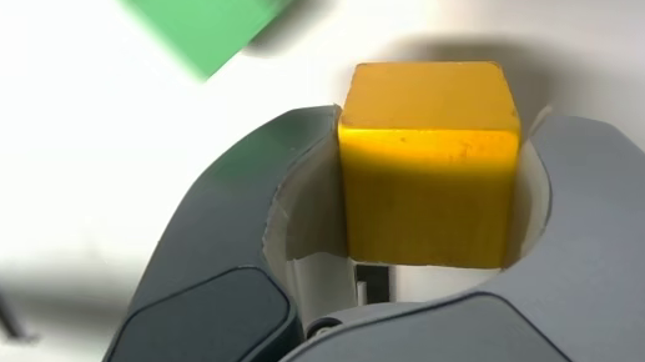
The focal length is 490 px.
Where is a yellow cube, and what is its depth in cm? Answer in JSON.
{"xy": [428, 130], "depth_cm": 10.2}
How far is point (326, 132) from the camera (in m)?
0.106
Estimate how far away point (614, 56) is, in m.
0.174
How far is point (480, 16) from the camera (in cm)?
17.5
